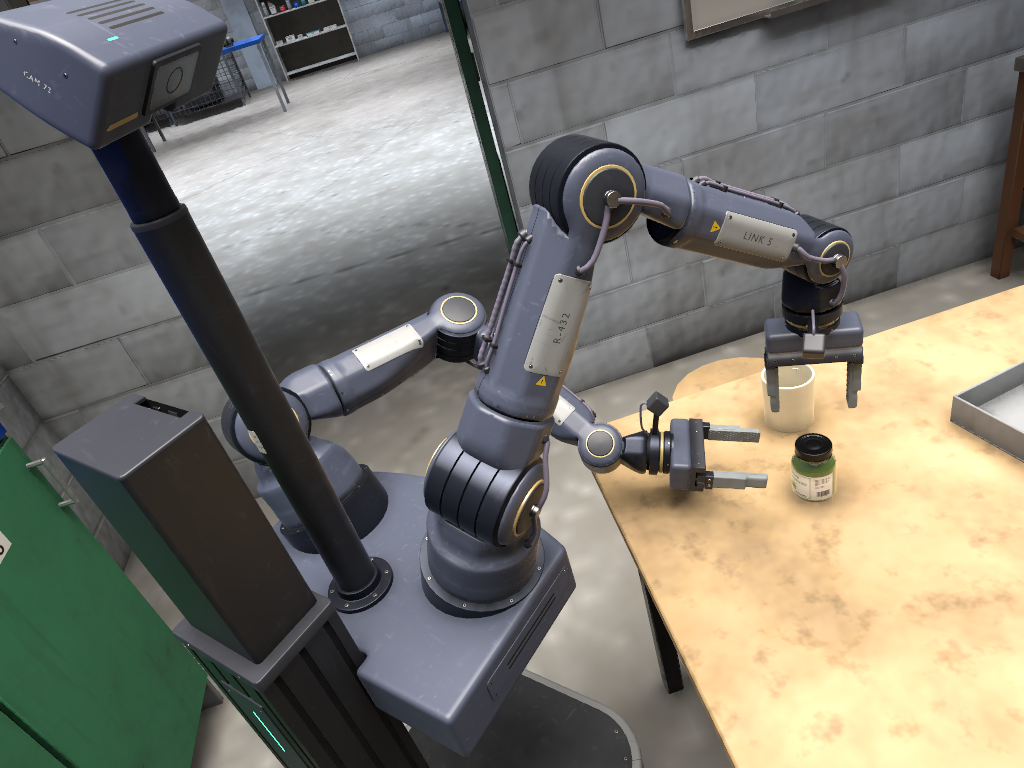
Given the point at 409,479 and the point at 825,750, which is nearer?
the point at 825,750

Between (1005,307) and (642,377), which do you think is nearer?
(1005,307)

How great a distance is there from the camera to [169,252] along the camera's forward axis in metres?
0.65

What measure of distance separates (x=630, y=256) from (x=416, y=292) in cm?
164.2

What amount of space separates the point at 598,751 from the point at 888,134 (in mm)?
2173

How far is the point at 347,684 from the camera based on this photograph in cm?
83.6

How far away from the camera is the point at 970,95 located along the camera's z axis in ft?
7.80

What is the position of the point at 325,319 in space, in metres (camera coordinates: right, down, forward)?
(-1.001, -0.346, 3.794)

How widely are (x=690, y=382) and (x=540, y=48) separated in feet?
3.46

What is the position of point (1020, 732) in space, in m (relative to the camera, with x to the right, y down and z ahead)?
(0.519, 0.356, 0.722)

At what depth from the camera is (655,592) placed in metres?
0.97

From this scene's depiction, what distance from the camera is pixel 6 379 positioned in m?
2.19

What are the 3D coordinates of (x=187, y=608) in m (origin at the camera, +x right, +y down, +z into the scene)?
(-0.352, 0.244, 0.768)

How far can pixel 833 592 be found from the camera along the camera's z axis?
2.961 ft

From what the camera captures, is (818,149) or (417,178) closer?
(818,149)

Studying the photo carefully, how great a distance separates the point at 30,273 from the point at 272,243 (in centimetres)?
312.2

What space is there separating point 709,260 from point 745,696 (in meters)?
1.91

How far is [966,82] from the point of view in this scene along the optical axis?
235.1cm

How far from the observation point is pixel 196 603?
2.383 feet

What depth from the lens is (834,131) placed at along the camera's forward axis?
234.5 centimetres

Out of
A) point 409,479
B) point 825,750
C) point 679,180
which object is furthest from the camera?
point 409,479

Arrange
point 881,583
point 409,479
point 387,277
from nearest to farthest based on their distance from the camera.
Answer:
point 881,583, point 409,479, point 387,277

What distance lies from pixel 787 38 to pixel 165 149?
31.348ft
